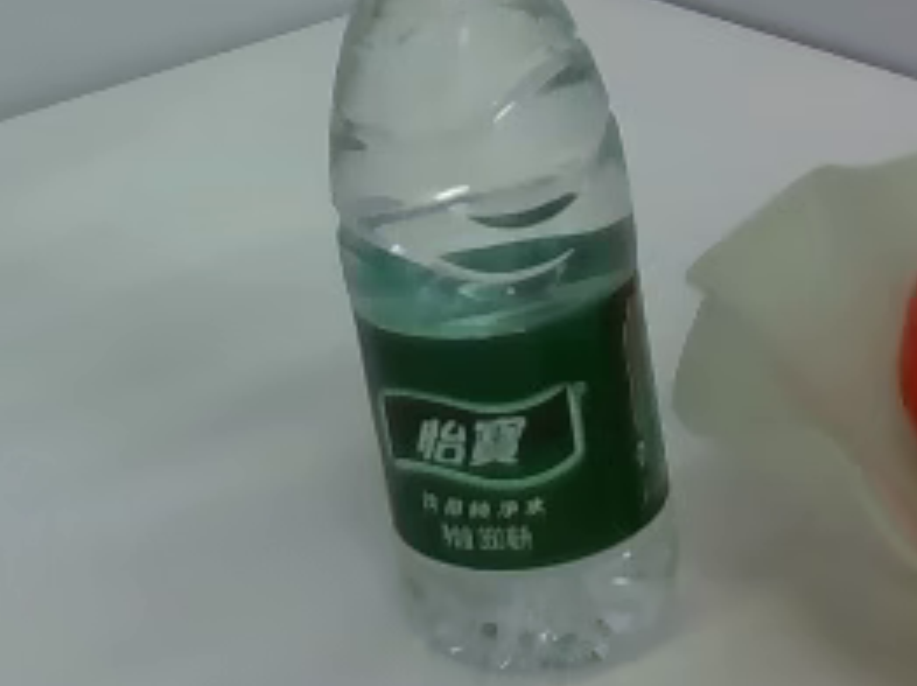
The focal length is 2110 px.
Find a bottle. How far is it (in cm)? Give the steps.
Pixel: (481, 190)
Edges: (343, 259), (630, 218)
Apparent size = √((630 − 343)² + (259 − 218)²) = 290 px
Physical size ≈ 5.8 cm
Depth = focal length × physical size ÷ apparent size = 2110 × 5.8 ÷ 290 = 42.2 cm
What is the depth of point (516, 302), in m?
0.41
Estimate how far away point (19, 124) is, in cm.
90.3
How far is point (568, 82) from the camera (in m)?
0.41
